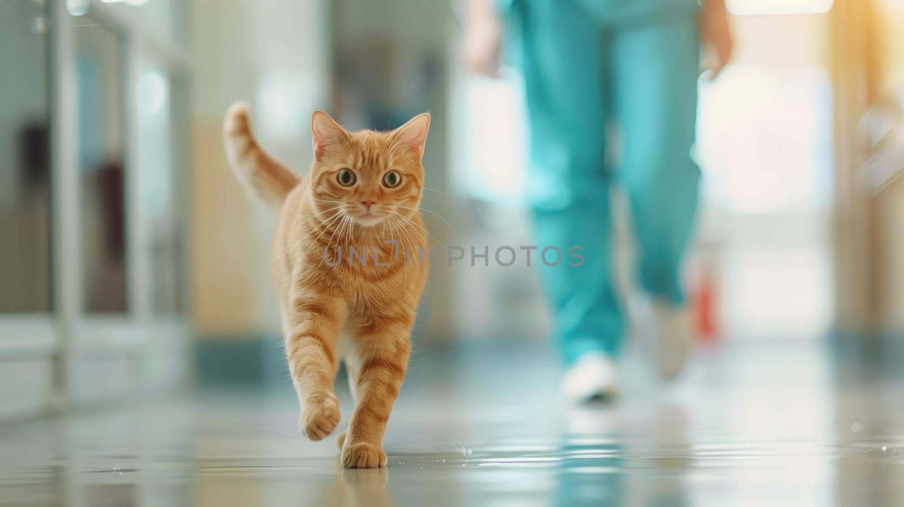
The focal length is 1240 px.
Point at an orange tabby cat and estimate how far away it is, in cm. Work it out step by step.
Position in the image: (351, 287)
Edges: (329, 117), (361, 466)
Apparent span = sqrt((361 - 329)^2 + (466 - 117)^2) = 350 px
Physical span ≈ 33.0 cm
Depth = focal length * physical span / apparent span = 1240 * 33.0 / 350 = 116.9 cm
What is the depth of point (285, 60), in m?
1.56
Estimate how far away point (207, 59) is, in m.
1.47
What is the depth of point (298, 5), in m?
1.65
